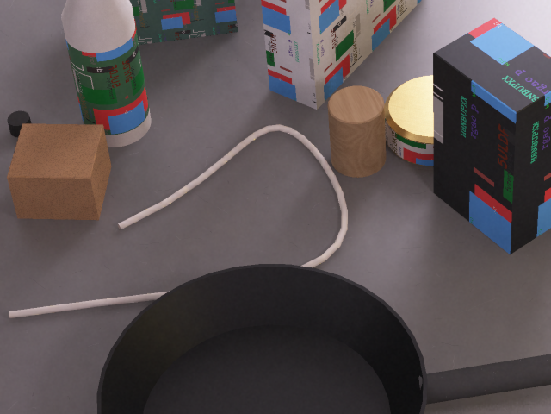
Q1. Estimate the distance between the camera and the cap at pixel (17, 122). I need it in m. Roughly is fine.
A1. Approximately 1.5 meters.

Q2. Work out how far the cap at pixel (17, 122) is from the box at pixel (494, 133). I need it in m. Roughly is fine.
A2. Roughly 0.4 meters in a straight line.

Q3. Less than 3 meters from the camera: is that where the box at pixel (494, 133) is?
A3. Yes.

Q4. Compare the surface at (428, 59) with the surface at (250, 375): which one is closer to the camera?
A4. Closer: the surface at (250, 375)

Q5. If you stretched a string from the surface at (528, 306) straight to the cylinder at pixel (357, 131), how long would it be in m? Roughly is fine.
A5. I'd say 0.2 meters.

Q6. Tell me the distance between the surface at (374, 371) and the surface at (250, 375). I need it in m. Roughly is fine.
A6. Around 0.1 meters, point to point.

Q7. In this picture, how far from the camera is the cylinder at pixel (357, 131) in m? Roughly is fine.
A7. Depth: 1.4 meters.

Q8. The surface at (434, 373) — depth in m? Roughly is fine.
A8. Looks like 1.2 meters.

